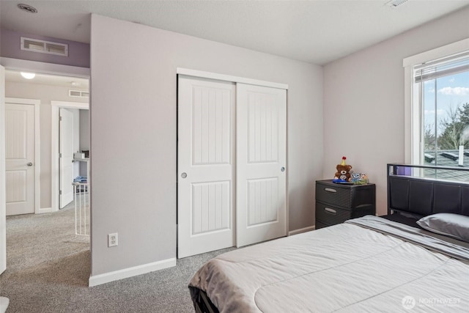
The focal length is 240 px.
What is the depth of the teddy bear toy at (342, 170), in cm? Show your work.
Opposite edges: (344, 156), (341, 182)
Real size ≈ 33.5 cm
Size in the image = √((344 - 341)² + (182 - 156)²) = 26 px
Distance = focal length × real size / size in the image = 240 × 33.5 / 26 = 309.2 cm
